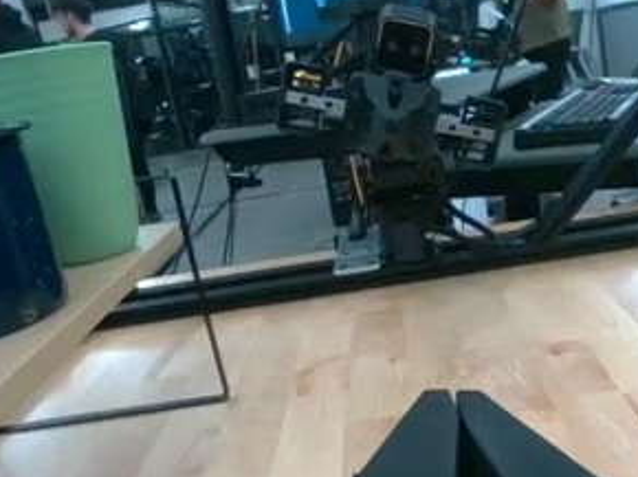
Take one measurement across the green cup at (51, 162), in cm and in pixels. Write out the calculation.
Actual size ~ 12.1 cm
Opposite edges: (32, 51), (69, 264)
Size in the image = sqrt((69 - 32)**2 + (264 - 51)**2) = 216 px
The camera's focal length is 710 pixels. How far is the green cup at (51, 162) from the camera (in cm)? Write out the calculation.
Distance from the camera = focal length * actual size / size in the image = 710 * 12.1 / 216 = 39.8 cm
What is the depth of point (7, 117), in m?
0.387
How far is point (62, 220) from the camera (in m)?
0.418
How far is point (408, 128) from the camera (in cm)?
55.2
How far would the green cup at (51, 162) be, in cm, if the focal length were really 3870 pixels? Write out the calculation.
Distance from the camera = focal length * actual size / size in the image = 3870 * 12.1 / 216 = 216.8 cm
